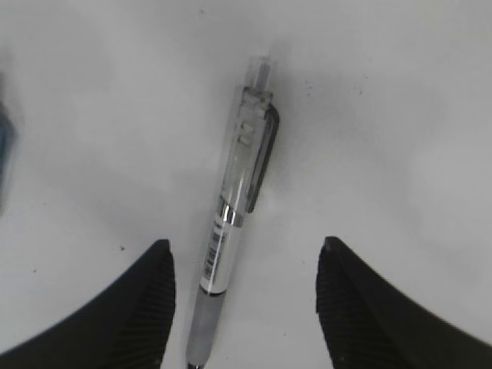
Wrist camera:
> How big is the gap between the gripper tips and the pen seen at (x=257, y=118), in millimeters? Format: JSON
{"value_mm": 46}
